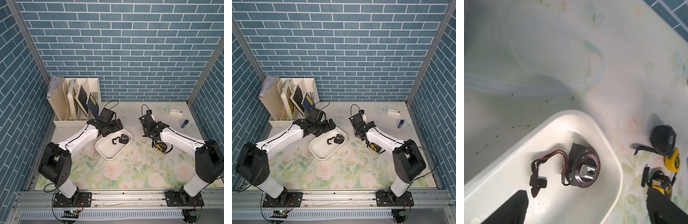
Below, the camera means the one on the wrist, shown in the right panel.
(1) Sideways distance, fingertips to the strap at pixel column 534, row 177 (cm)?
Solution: Probably 7.6 cm to the left.
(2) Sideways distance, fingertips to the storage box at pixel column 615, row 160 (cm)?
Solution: Probably 4.6 cm to the right.
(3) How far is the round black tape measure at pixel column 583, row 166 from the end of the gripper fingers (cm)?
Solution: About 11.4 cm from the round black tape measure at pixel column 583, row 166.
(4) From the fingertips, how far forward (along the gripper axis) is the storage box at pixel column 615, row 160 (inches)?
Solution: Approx. 3.5 in.
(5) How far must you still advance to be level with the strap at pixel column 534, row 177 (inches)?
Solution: It's 2.6 in.
